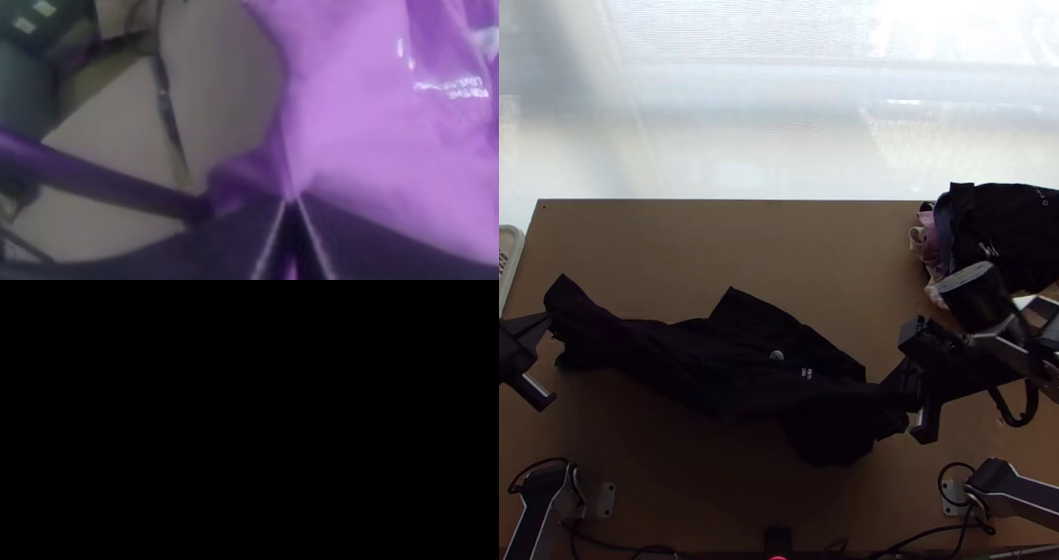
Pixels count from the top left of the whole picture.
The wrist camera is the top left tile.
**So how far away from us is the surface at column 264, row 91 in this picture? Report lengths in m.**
0.464 m from the camera.

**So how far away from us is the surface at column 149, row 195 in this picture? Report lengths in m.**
0.366 m from the camera.

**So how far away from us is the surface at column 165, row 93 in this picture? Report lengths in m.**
0.539 m from the camera.

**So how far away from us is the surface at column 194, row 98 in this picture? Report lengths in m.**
0.515 m from the camera.

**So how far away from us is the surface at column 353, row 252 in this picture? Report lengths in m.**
0.061 m from the camera.

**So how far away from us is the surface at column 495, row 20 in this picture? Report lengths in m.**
0.320 m from the camera.

